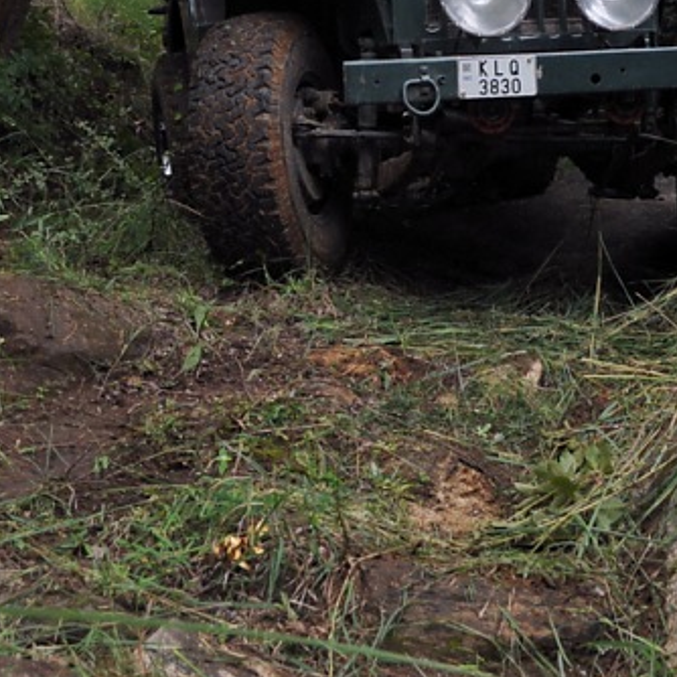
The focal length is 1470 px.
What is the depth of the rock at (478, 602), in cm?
219.9
